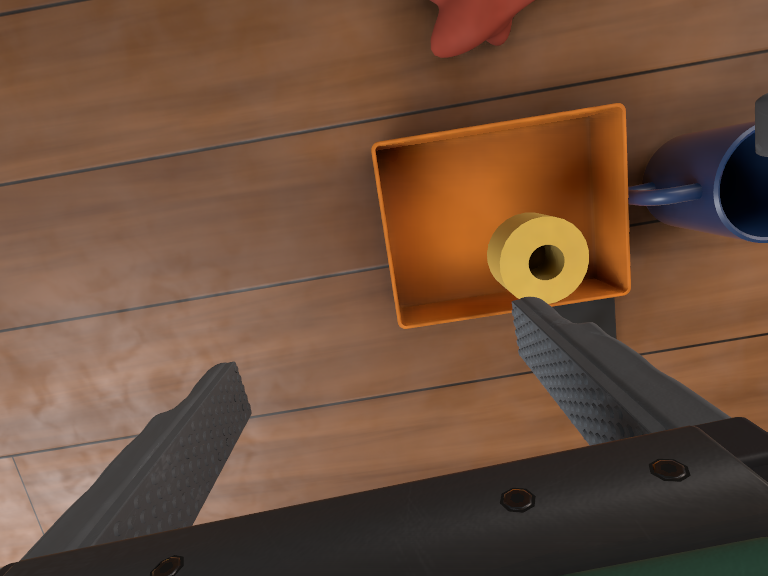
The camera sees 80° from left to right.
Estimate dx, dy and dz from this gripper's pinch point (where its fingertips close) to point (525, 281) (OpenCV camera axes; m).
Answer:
(0.097, -0.033, 0.123)

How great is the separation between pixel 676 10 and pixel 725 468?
419mm

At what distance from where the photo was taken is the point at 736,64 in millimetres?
364

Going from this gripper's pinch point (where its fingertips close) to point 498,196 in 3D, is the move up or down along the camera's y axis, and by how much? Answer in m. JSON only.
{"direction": "up", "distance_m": 0.104}

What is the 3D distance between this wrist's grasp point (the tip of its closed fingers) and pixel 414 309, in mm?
210

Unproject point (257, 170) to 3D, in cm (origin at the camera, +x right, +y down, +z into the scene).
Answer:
(-10.4, -9.6, 37.6)

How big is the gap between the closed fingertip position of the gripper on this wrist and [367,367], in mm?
239

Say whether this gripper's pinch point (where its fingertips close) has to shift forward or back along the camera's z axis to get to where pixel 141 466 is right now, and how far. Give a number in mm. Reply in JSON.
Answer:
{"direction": "back", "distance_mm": 66}

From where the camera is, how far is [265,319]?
1.332 ft

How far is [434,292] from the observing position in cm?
40.0

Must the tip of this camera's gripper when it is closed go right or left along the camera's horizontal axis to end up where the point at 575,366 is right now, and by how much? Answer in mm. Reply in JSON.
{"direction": "right", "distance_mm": 53}

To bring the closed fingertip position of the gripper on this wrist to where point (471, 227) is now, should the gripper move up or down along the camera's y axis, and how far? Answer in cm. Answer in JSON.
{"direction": "up", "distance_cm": 7.9}

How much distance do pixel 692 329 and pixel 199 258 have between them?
1.451 ft

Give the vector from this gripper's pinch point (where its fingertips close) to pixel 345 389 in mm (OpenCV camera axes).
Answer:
(-33, 65, 240)

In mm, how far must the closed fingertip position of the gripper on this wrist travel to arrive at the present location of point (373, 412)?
261

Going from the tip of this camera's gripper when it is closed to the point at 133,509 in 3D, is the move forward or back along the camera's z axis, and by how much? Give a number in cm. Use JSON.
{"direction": "back", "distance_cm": 7.8}

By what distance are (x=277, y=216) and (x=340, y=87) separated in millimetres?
115

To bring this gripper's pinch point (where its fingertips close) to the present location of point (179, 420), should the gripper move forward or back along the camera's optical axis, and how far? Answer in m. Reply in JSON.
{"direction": "back", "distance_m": 0.044}

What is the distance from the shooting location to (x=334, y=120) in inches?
14.51

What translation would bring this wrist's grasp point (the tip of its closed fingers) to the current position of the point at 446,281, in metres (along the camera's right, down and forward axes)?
(0.057, -0.034, 0.214)
